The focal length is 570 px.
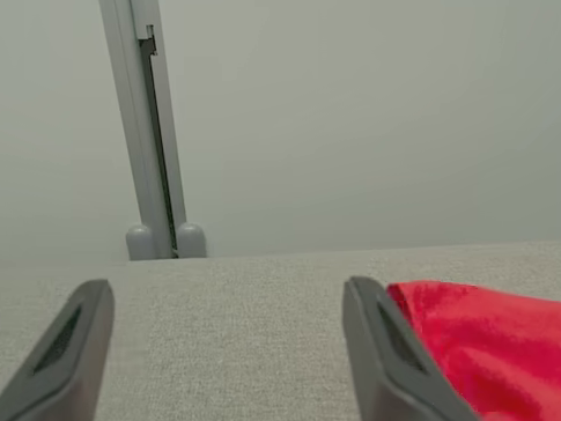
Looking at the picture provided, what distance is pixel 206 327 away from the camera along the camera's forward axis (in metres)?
0.36

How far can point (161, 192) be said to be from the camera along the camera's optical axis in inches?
30.41

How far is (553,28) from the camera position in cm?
69.1

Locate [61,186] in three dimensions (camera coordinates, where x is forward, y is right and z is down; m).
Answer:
(0.762, -0.304, -0.034)

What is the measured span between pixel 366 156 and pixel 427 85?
111mm

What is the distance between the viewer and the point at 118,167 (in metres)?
0.75

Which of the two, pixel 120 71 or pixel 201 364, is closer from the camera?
pixel 201 364

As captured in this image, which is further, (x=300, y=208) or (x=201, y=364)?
(x=300, y=208)

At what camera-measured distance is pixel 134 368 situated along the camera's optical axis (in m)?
0.33

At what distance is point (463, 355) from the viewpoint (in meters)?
0.27

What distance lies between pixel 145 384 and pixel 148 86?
49.4 centimetres

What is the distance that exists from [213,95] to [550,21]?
396 millimetres

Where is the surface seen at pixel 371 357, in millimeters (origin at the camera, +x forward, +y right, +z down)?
(93, 14, 24)

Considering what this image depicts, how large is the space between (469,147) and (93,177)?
0.49m

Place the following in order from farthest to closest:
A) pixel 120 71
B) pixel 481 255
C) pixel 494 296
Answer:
pixel 120 71, pixel 481 255, pixel 494 296

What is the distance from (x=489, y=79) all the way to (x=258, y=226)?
1.103 ft

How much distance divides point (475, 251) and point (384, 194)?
315mm

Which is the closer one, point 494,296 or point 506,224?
point 494,296

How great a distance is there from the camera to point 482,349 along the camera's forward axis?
0.908ft

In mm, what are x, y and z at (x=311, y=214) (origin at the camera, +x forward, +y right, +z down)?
(778, 39, 5)

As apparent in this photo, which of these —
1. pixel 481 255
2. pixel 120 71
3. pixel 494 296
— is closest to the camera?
pixel 494 296

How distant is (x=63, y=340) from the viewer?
0.306 ft

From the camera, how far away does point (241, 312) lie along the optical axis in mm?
381
